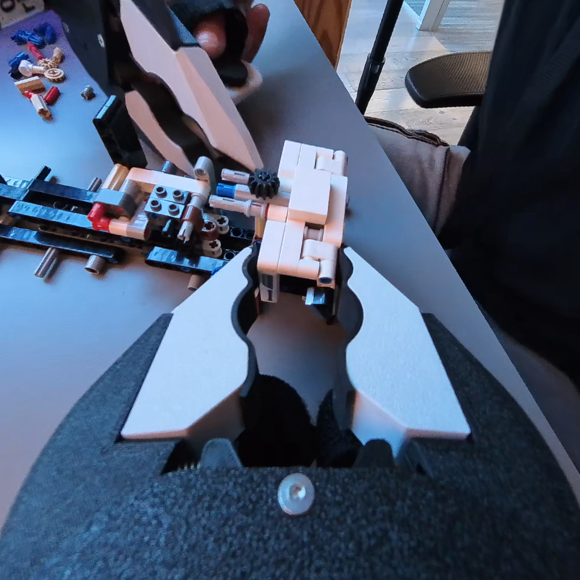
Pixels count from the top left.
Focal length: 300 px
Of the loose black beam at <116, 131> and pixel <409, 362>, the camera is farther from the loose black beam at <116, 131>.
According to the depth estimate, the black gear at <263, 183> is 12.1 cm from the camera.
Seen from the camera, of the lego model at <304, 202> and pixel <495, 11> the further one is pixel <495, 11>.
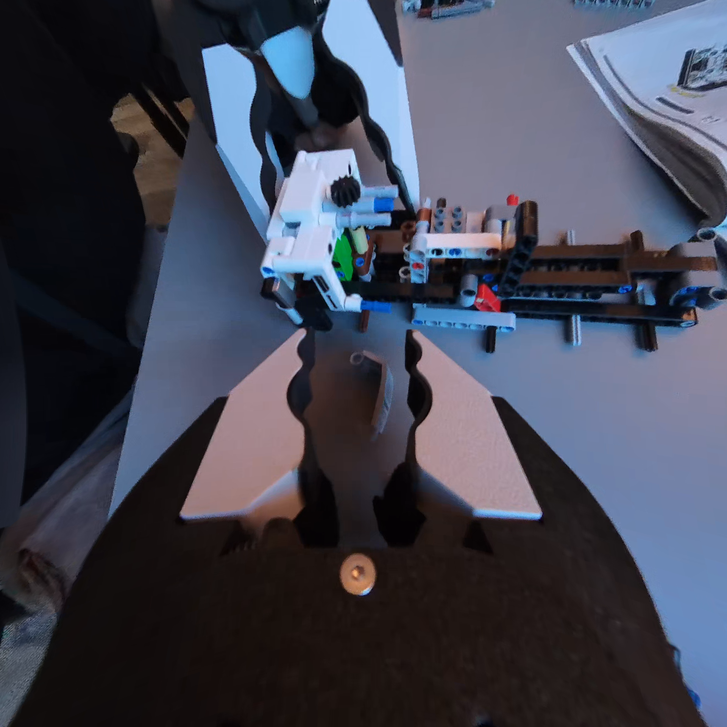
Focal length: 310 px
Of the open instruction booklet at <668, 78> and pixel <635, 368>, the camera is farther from the open instruction booklet at <668, 78>.
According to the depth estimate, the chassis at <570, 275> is 14.7 cm from the camera.
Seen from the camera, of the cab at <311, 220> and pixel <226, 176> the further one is pixel <226, 176>.
